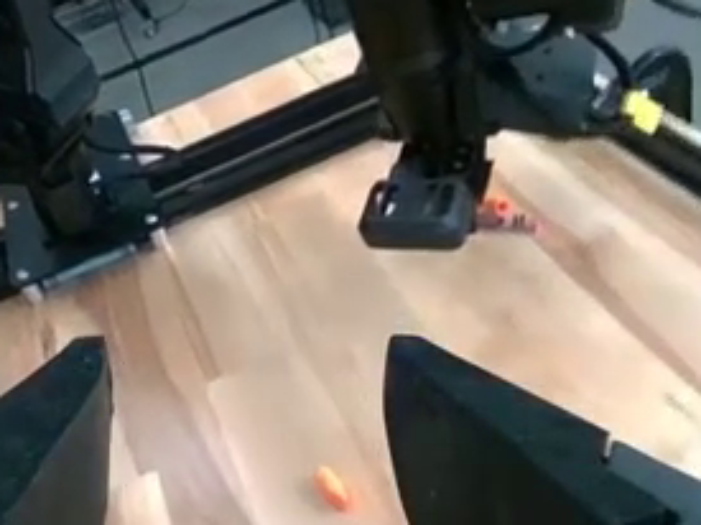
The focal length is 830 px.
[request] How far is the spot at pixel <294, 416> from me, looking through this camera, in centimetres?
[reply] 47.6 cm
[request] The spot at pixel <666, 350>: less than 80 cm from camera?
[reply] yep
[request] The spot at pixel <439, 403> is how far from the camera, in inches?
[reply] 3.6 in
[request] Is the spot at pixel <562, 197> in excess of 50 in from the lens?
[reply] nope
